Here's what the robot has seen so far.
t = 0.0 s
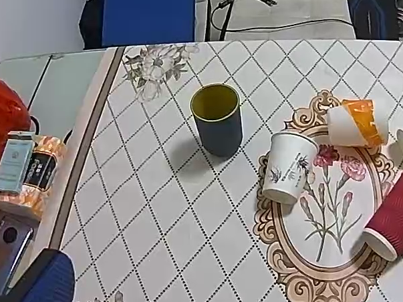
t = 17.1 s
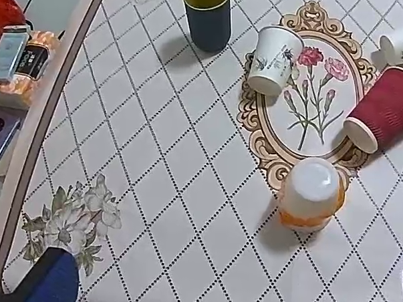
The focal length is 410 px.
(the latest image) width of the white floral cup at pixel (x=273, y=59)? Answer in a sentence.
The width of the white floral cup at pixel (x=273, y=59) is 61 millimeters.

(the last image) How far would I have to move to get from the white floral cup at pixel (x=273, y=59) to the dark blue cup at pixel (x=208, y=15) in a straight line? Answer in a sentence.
The actual distance between the white floral cup at pixel (x=273, y=59) and the dark blue cup at pixel (x=208, y=15) is close to 116 millimeters.

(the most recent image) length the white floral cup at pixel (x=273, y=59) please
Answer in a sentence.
Taking its longest dimension, the white floral cup at pixel (x=273, y=59) measures about 104 millimeters.

